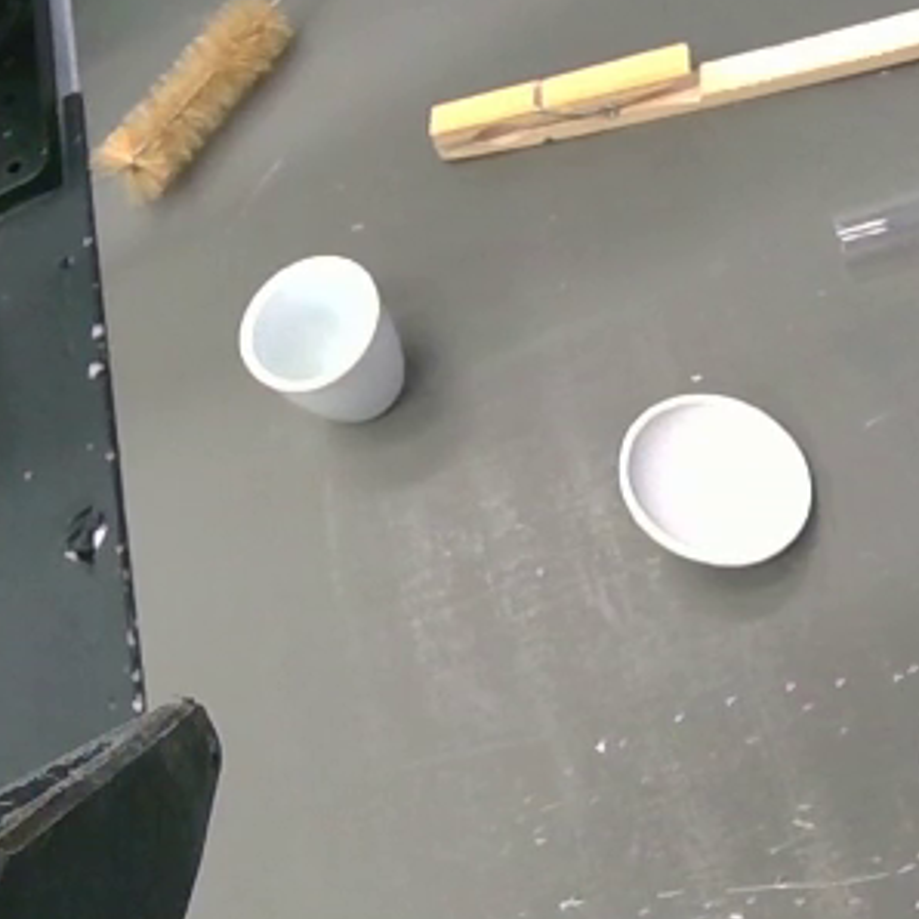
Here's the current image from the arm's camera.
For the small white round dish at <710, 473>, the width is 2.0 inches.
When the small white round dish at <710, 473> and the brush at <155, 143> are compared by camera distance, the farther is the brush.
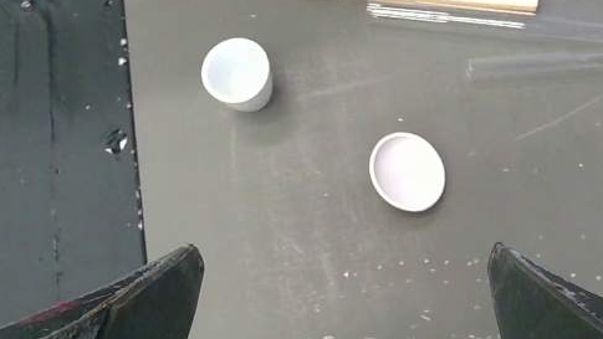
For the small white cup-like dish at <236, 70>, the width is 1.8 inches.
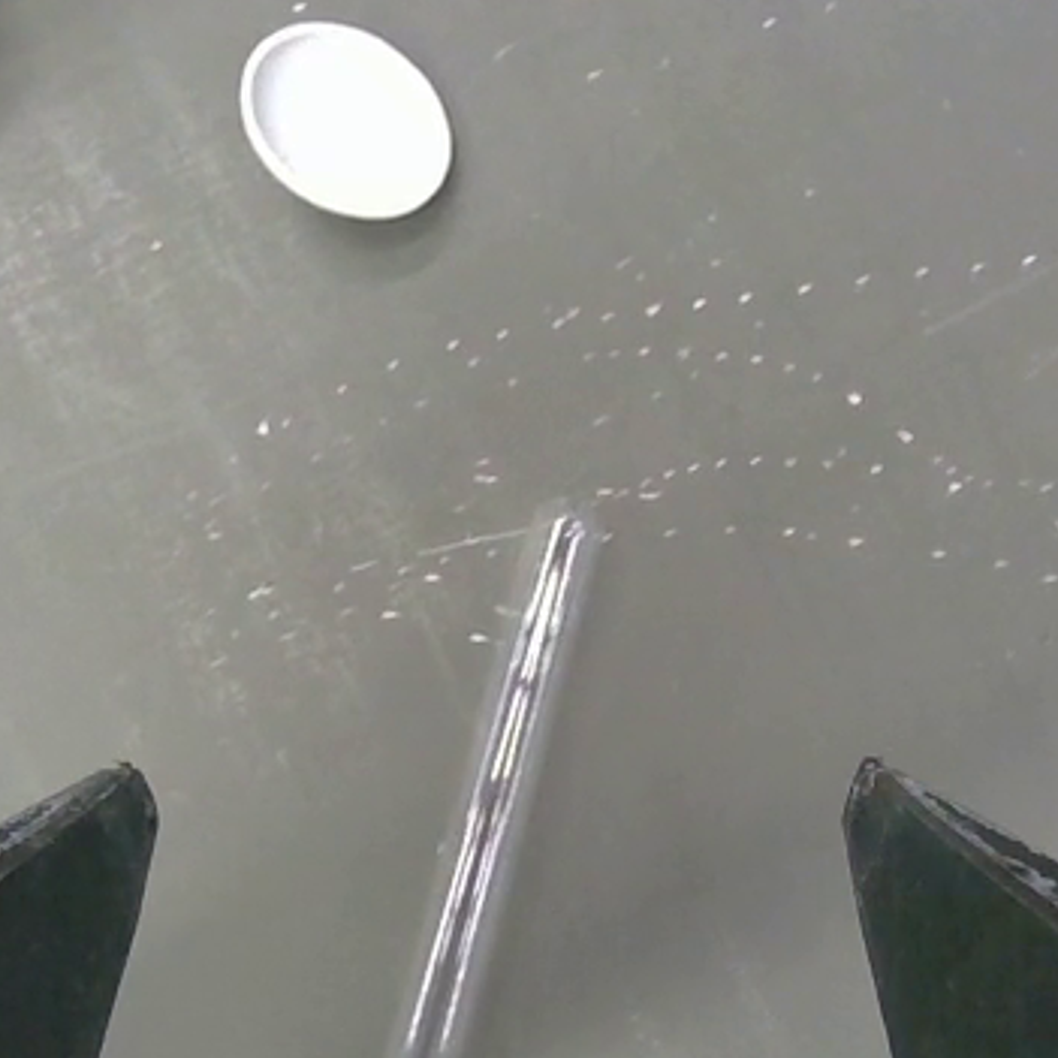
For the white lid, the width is 2.1 inches.
